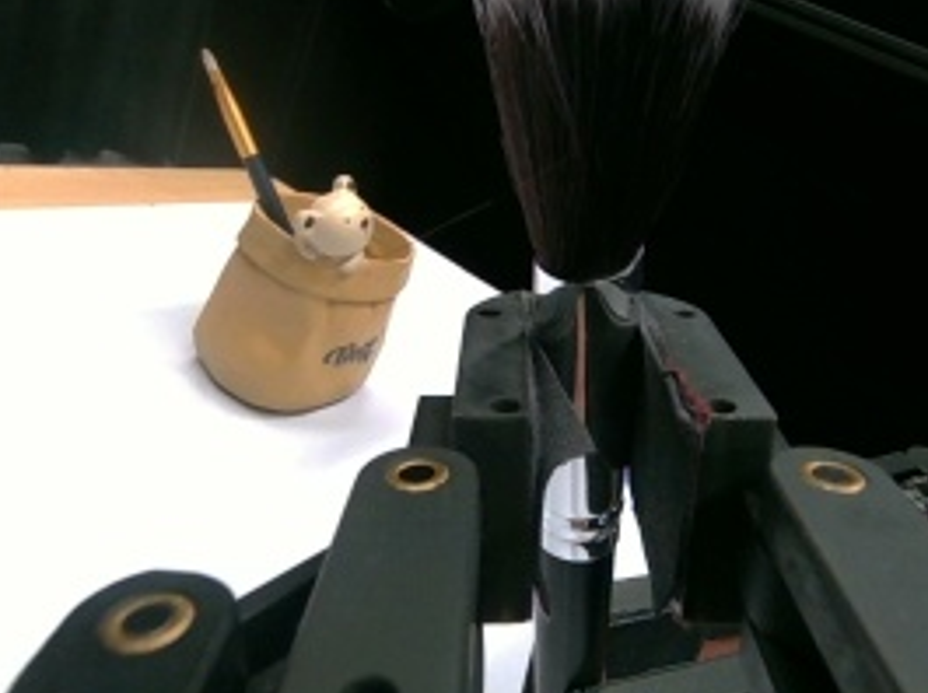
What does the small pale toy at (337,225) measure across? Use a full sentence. The true width of the small pale toy at (337,225) is 0.025 m.
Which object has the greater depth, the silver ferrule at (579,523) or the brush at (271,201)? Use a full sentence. When the silver ferrule at (579,523) and the brush at (271,201) are compared by camera distance, the farther is the brush.
